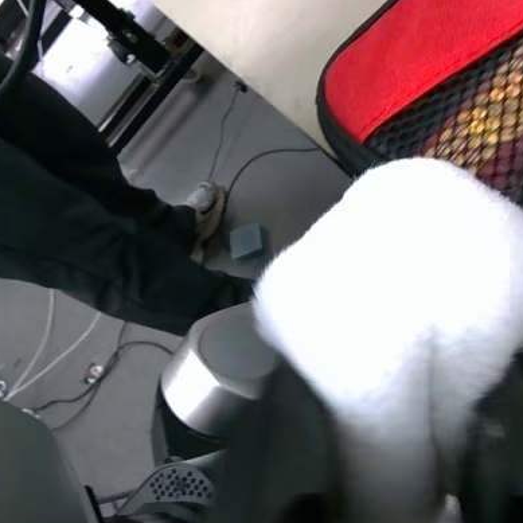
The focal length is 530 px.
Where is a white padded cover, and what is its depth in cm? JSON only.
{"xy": [404, 365], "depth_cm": 6.2}
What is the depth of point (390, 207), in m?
0.069
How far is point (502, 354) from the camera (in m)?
0.066
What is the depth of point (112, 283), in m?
0.919
